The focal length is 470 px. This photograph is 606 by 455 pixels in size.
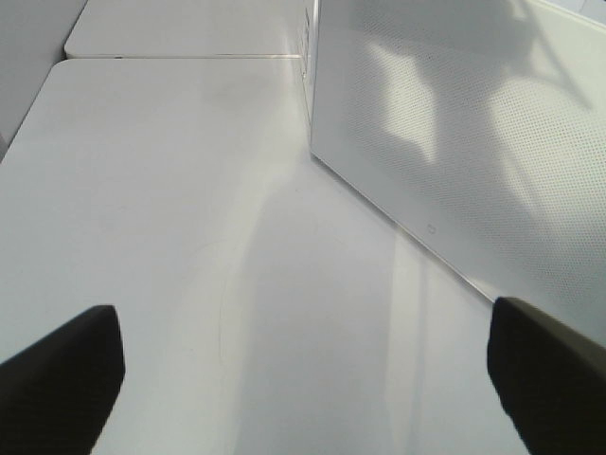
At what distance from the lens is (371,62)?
1.305 feet

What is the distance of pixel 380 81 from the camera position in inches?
15.75

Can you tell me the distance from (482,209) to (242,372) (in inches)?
9.06

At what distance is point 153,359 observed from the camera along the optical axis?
1.234ft

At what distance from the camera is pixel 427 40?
1.126 feet

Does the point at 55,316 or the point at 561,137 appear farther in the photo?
the point at 55,316

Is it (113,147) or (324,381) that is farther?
(113,147)

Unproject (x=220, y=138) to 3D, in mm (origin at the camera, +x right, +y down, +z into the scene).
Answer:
(-98, -82, 565)

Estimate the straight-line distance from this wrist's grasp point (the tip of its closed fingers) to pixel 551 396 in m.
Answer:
0.057

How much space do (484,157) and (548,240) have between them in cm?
7.4

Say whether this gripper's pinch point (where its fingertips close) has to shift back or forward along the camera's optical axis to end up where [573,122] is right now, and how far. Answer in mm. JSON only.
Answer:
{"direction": "forward", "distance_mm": 167}

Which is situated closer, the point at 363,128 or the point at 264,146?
the point at 363,128

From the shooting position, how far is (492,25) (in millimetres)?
300

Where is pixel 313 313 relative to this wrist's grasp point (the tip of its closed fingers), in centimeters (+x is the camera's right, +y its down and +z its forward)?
(1.1, 6.1, 28.8)

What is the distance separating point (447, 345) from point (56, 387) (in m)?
0.356

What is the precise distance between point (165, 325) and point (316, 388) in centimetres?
13.7

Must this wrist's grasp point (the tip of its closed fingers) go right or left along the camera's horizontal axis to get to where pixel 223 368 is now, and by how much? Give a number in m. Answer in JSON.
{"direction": "left", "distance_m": 0.062}

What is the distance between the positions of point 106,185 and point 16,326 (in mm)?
169

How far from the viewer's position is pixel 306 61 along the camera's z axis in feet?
1.879

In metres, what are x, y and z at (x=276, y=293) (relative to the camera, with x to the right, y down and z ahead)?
(-0.023, 0.078, 0.421)

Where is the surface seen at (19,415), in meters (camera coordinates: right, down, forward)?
(-0.048, 0.035, 0.079)

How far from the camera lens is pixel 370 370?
14.82 inches

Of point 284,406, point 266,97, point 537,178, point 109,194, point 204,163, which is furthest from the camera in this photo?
point 266,97

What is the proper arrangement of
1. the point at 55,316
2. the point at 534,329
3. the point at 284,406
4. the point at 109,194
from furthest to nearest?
the point at 109,194
the point at 55,316
the point at 284,406
the point at 534,329

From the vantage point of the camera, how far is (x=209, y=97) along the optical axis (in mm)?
621

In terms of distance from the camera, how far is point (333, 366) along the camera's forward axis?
0.377 meters

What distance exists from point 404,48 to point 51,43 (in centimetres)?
52.5
